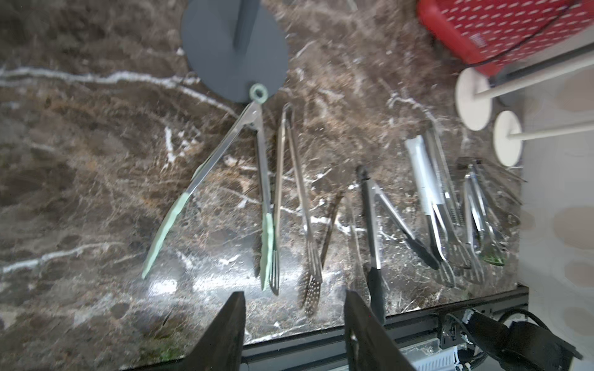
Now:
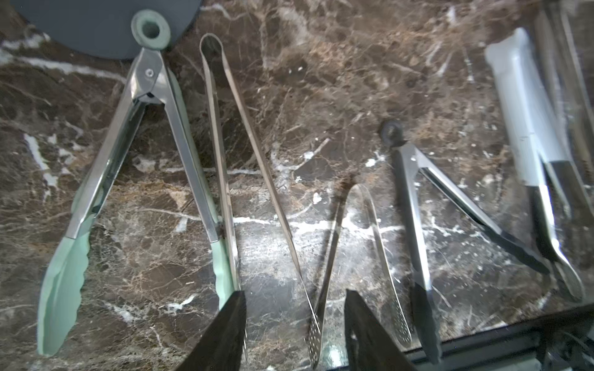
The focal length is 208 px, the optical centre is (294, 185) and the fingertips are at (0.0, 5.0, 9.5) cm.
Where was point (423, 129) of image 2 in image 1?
[377, 174]
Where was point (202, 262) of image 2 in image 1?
[249, 231]
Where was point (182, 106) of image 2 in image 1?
[263, 134]
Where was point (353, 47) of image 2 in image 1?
[347, 125]
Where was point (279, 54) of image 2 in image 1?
[312, 119]
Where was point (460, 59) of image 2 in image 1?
[394, 143]
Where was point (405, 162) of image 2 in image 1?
[369, 189]
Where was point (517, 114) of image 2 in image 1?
[419, 175]
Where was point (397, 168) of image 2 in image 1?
[364, 192]
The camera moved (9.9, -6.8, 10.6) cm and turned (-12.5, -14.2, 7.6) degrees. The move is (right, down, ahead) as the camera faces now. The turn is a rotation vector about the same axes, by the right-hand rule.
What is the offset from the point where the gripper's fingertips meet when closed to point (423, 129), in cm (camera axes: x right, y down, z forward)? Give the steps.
Same point in image 1: (377, 174)
Lens distortion: small, but non-square pixels can throw off triangulation
Estimated depth: about 20.8 cm
Right of the camera: about 12.9 cm
Down from the camera: about -5.2 cm
Offset = (right, down, depth) - fingertips = (12.9, -5.2, 20.8) - (0.0, 5.0, 9.5) = (12.9, -10.2, 11.3) cm
Is that point where the fingertips would close? no
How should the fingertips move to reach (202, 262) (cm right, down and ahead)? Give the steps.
Same point in image 1: (249, 231)
Lens distortion: small
Without the rotation = (249, 231) rotated by (12.5, 14.2, -7.6) degrees = (305, 186)
Parallax in x = 305 - 202 = 103 px
Pixels from centre = 305 - 294 = 11 px
Depth = (focal length * move right - pixels from centre * move ahead) / parallax = (208 * 9.9 - 11 * 10.6) / 103 = (2059.2 - 116.6) / 103 = 1942.6 / 103 = 18.9 cm
Right of the camera: about -8.3 cm
Down from the camera: about 6.6 cm
Offset = (right, down, depth) - fingertips = (-8.3, 6.6, 18.9) - (0.0, 5.0, 9.5) = (-8.3, 1.6, 9.4) cm
Is that point where the fingertips would close? no
